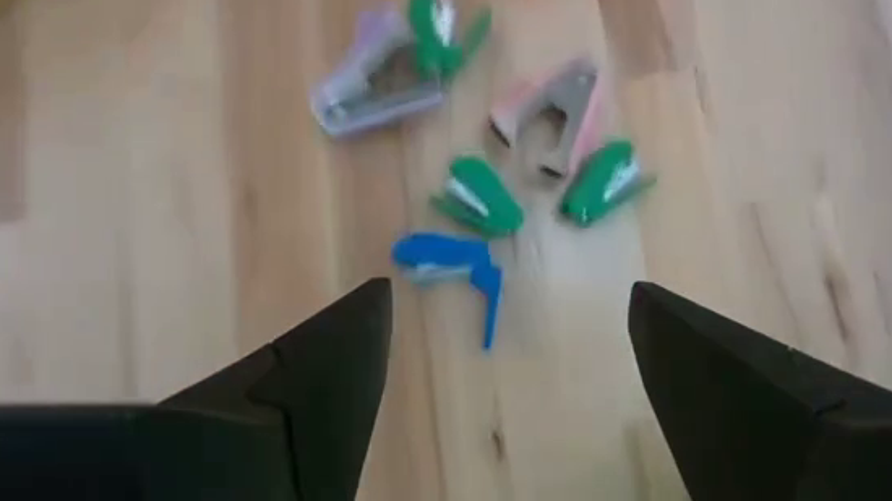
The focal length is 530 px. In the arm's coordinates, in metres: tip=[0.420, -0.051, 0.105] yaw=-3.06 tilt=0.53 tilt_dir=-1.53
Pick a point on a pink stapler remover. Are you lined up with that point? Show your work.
Pink stapler remover: at (565, 93)
Spot straight below the gripper: (482, 300)
Gap right in the image: about 0.034 m
Gap up in the image: about 0.087 m
Image right, in the arm's axes = (cos(yaw), sin(yaw)) = (cos(-3.06), sin(-3.06)) = (-0.997, -0.082)
Image up, in the arm's axes = (-sin(yaw), cos(yaw)) = (0.082, -0.997)
Move = gap right * image right + gap up * image up = 0.034 * (-0.997, -0.082) + 0.087 * (0.082, -0.997) = (-0.027, -0.090) m
New position = tip + move = (0.420, -0.051) + (-0.027, -0.090) = (0.393, -0.141) m
Length of the move = sqrt((-0.027)^2 + (-0.090)^2) = 0.094 m
Lined up (within 0.02 m)? 0.094 >= 0.02, so no
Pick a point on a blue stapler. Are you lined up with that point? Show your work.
Blue stapler: at (435, 256)
Spot straight below the gripper: (482, 300)
Gap right in the image: about -0.020 m
Gap up in the image: about 0.018 m
Image right, in the arm's axes = (cos(yaw), sin(yaw)) = (cos(-3.06), sin(-3.06)) = (-0.997, -0.082)
Image up, in the arm's axes = (-sin(yaw), cos(yaw)) = (0.082, -0.997)
Move = gap right * image right + gap up * image up = -0.020 * (-0.997, -0.082) + 0.018 * (0.082, -0.997) = (0.021, -0.016) m
New position = tip + move = (0.420, -0.051) + (0.021, -0.016) = (0.441, -0.067) m
Length of the move = sqrt(0.021^2 + (-0.016)^2) = 0.026 m
Lined up (within 0.02 m)? 0.026 >= 0.02, so no
